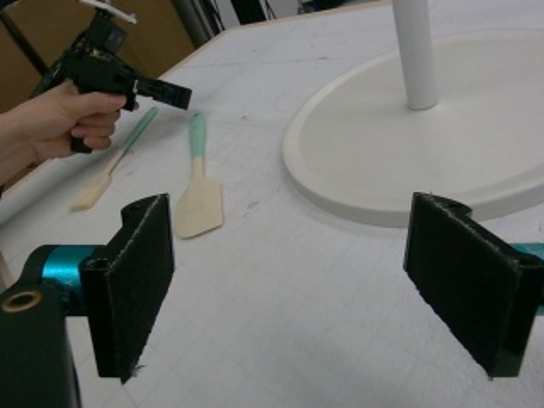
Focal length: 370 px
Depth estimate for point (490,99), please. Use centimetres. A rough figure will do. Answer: 24 cm
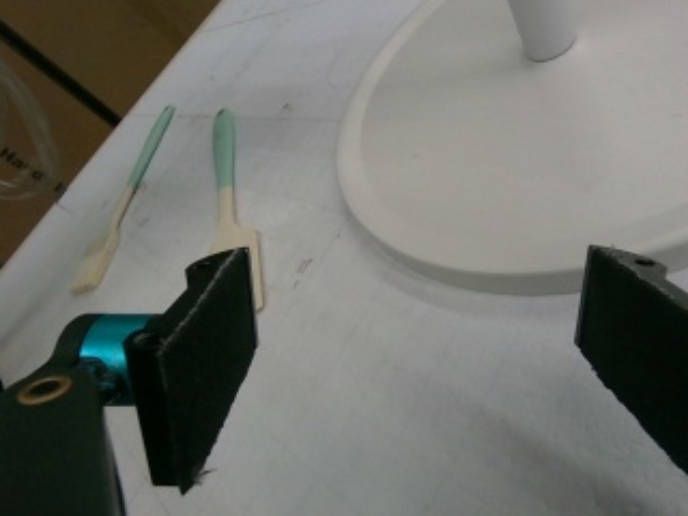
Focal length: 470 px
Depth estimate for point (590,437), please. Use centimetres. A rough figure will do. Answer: 11 cm
